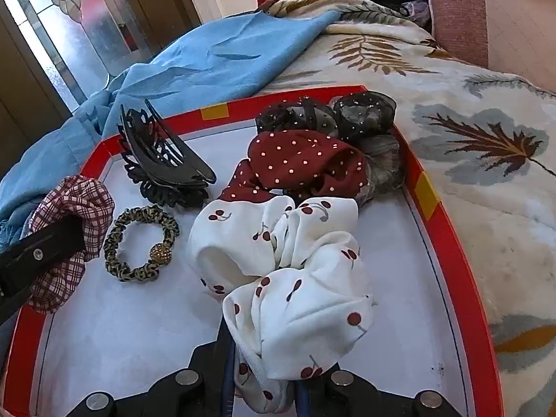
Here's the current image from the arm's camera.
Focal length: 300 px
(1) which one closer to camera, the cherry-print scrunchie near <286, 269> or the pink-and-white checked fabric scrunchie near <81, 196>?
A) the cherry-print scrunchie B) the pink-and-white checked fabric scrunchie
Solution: A)
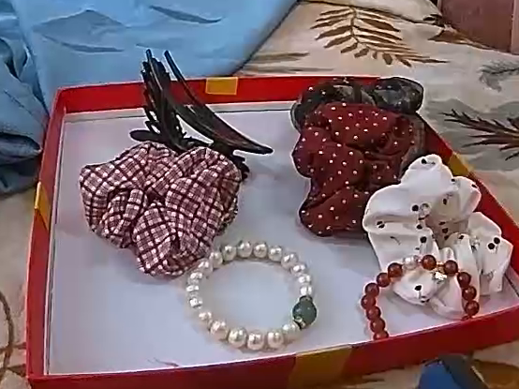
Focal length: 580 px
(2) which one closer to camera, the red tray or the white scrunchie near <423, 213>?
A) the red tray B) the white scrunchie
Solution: A)
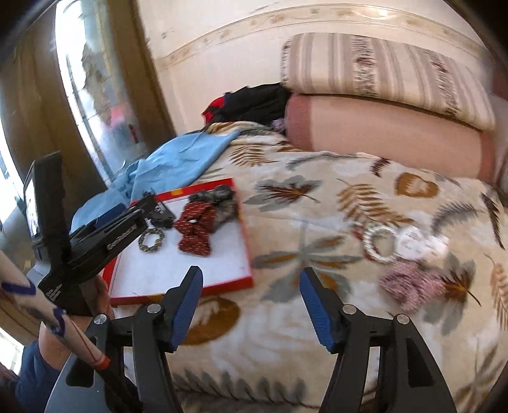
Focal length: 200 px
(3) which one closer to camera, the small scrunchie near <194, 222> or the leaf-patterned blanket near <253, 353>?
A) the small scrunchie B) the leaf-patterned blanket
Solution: B)
